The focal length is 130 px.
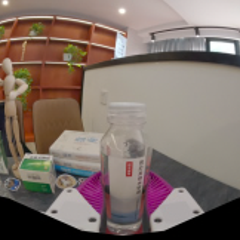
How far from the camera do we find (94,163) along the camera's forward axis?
1.093 feet

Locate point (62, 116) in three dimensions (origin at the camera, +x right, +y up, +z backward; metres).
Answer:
(-0.425, 0.026, -0.899)

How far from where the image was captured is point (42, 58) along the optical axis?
1.731 m

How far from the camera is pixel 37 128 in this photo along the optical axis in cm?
76.6

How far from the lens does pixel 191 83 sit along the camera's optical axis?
38.9 cm

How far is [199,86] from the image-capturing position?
367 millimetres

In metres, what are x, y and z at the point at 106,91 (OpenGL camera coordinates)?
(-0.095, 0.193, -0.849)

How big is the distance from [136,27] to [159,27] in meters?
0.493

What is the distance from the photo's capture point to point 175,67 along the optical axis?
1.417 ft

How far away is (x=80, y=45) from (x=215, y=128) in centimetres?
242.6

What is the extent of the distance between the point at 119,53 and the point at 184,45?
2003mm

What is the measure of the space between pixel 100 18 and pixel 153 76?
2.327m

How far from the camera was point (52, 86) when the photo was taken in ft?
6.397

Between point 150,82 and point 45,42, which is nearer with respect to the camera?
point 150,82

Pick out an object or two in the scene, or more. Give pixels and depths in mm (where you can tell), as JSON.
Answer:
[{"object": "bottle", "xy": [125, 168]}, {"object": "table", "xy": [194, 175], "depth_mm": 364}]

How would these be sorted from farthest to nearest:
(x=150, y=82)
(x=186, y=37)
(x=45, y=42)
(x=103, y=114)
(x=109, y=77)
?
(x=186, y=37) → (x=45, y=42) → (x=103, y=114) → (x=109, y=77) → (x=150, y=82)

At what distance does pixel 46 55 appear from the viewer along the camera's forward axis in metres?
1.745

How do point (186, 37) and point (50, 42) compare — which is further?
point (186, 37)
